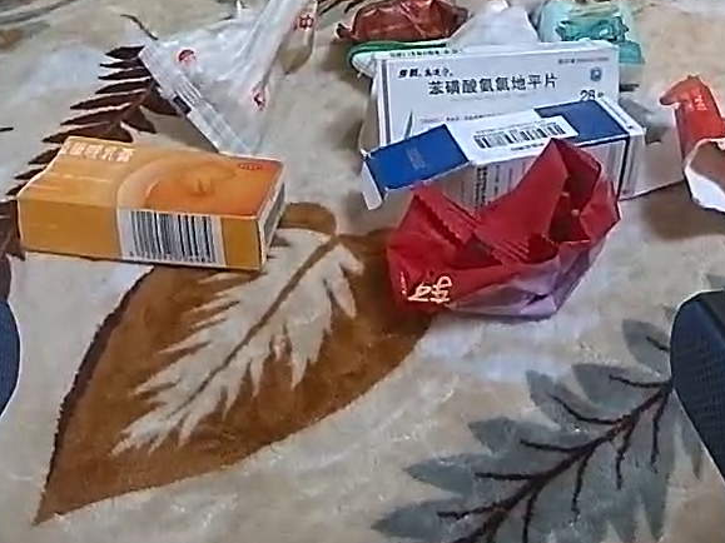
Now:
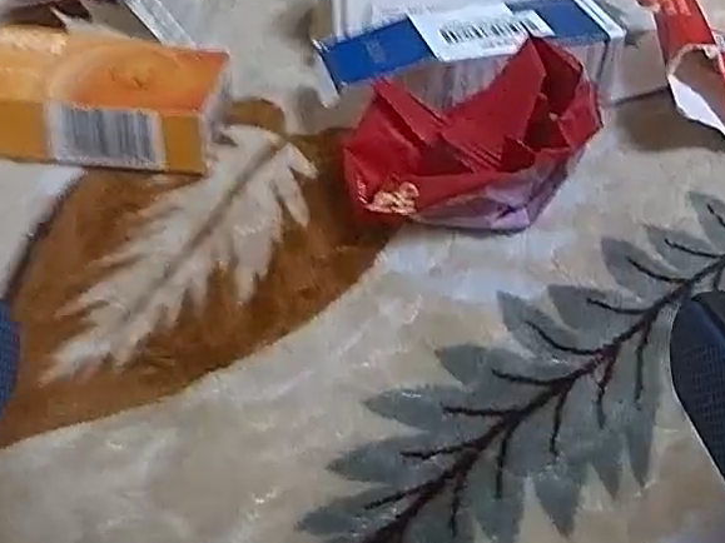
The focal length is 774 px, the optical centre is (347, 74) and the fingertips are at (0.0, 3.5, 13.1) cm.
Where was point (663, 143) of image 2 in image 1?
[683, 231]
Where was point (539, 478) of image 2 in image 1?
[561, 534]
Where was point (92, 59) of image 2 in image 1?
[157, 168]
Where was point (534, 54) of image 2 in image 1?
[556, 156]
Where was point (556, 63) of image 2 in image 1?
[576, 163]
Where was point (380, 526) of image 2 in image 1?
out of view
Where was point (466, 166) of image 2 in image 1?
[496, 259]
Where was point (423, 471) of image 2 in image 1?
[457, 528]
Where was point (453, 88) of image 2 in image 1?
[486, 189]
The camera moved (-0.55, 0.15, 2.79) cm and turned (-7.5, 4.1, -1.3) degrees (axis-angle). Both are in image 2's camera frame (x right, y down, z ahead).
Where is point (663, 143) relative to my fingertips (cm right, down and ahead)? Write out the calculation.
In image 1: (683, 231)
Lens distortion: too large to triangulate
Depth by eye ≈ 27.5 cm
Right of the camera ≈ 11.9 cm
Down from the camera ≈ 2.6 cm
Offset = (right, down, depth) - fingertips = (11.9, 2.6, 27.5) - (0.0, 3.5, 13.1) = (11.9, -0.9, 14.4) cm
Between the fingers? no
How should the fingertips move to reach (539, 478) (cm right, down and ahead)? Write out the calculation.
In image 1: (561, 534)
Lens distortion: too large to triangulate
Depth by eye ≈ 17.5 cm
Right of the camera ≈ 4.9 cm
Down from the camera ≈ 10.4 cm
Offset = (right, down, depth) - fingertips = (4.9, 10.4, 17.5) - (0.0, 3.5, 13.1) = (4.9, 6.9, 4.4) cm
Between the fingers? no
